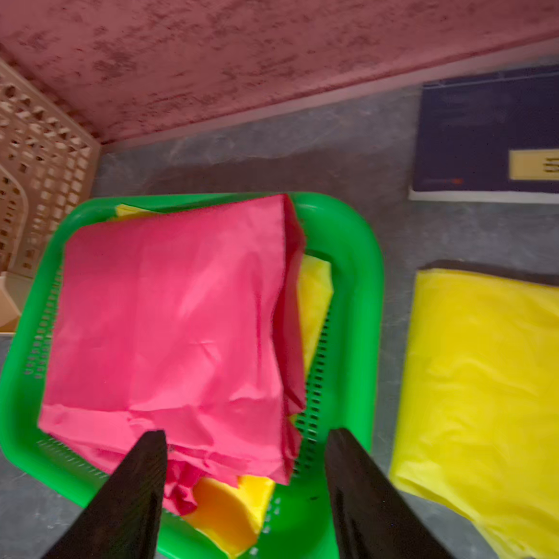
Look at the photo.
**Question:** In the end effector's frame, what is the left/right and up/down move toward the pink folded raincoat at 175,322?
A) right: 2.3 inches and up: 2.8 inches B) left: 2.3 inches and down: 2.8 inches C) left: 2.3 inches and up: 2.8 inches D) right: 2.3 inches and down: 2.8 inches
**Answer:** B

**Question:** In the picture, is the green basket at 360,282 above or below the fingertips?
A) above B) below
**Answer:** A

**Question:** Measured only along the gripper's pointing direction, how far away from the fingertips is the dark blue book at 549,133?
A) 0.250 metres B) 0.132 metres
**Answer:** A

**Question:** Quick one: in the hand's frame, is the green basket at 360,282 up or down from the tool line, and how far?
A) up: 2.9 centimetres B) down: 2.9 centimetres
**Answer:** B

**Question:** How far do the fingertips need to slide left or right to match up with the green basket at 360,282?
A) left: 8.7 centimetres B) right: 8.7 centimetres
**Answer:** B

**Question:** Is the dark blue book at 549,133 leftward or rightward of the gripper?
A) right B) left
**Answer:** A

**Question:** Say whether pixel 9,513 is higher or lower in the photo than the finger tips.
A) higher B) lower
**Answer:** B

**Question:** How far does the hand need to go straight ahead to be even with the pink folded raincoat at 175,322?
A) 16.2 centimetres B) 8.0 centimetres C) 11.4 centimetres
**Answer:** A

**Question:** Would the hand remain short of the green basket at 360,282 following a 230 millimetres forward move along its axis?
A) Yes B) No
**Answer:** B

